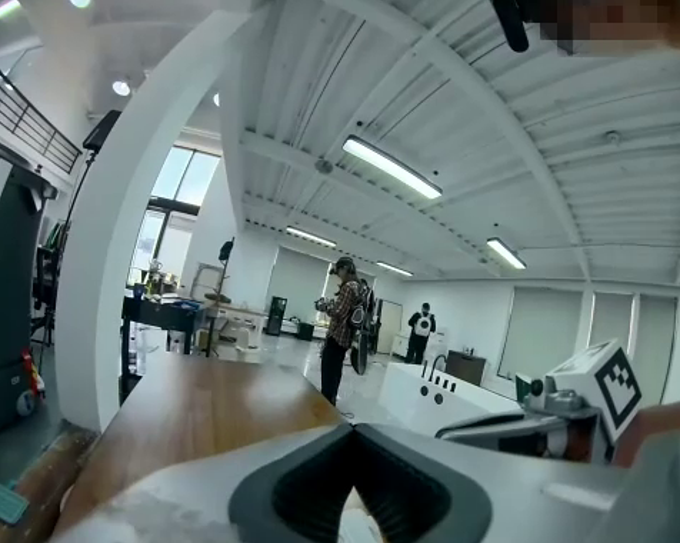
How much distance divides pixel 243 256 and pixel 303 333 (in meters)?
2.405

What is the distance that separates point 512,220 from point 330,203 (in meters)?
2.879

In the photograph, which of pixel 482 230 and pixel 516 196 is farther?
pixel 482 230

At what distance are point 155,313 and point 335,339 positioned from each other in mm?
1539

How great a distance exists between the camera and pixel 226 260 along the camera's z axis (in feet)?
9.147

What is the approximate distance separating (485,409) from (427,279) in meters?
3.838

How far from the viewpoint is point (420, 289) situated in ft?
16.220

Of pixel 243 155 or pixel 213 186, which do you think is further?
pixel 213 186

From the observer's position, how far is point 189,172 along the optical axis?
5339mm

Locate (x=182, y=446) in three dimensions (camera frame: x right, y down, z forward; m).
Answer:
(-0.309, 0.316, 0.273)

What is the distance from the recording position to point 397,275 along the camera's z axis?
188.89 inches

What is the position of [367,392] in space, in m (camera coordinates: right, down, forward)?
(0.393, 1.691, 2.714)

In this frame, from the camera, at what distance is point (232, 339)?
373.8 cm

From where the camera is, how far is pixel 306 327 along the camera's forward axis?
5.066 meters

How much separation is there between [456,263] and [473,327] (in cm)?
152.0

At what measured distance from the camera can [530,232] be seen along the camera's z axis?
2.620 metres

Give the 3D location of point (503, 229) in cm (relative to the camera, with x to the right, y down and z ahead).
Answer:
(246.9, -73.5, 286.5)

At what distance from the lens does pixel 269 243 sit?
17.503 ft

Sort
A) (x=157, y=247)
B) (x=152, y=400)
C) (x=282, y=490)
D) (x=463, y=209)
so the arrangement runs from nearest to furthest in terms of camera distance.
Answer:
1. (x=282, y=490)
2. (x=152, y=400)
3. (x=463, y=209)
4. (x=157, y=247)

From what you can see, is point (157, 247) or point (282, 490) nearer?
point (282, 490)

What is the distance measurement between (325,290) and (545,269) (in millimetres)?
4757

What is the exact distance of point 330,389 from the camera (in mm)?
1968

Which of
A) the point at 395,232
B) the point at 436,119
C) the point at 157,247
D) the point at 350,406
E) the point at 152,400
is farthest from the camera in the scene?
the point at 157,247
